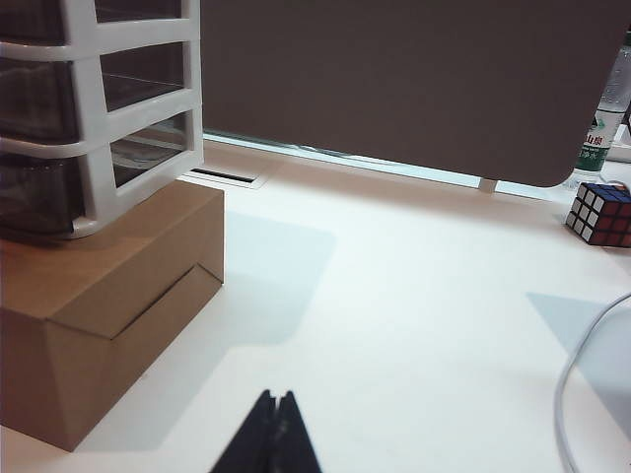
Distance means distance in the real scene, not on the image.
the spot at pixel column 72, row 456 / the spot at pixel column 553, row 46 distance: 60.9 centimetres
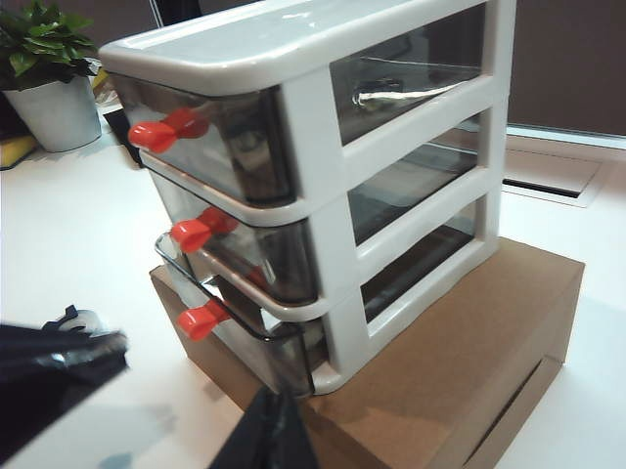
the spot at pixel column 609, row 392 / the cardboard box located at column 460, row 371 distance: 14.6 centimetres
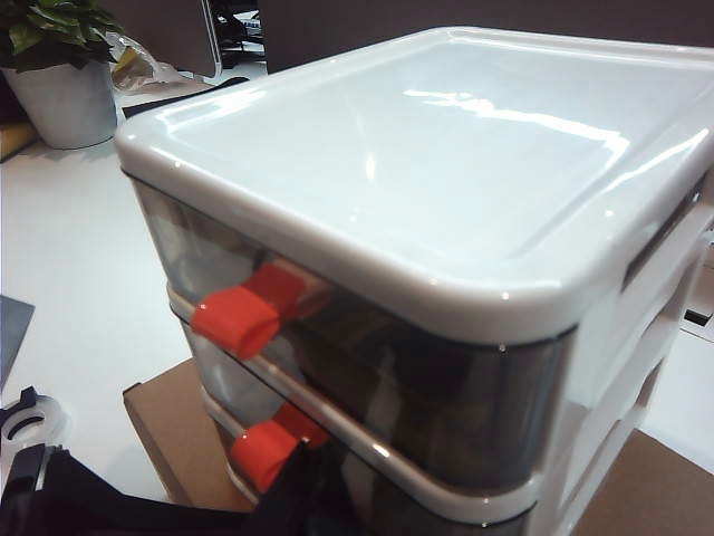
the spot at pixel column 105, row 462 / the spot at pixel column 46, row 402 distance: 7.9 centimetres
